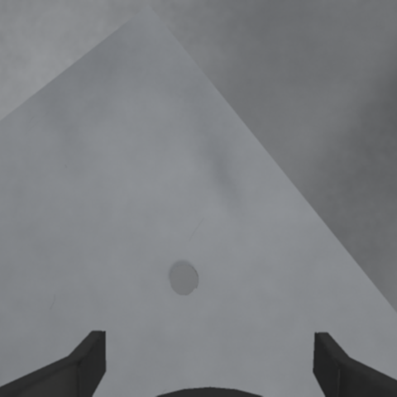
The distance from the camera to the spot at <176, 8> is 29.6 centimeters.
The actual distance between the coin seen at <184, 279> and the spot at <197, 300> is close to 1.9 centimeters.
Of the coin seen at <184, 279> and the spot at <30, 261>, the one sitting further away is the spot at <30, 261>.
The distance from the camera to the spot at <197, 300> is 22.3 centimeters.
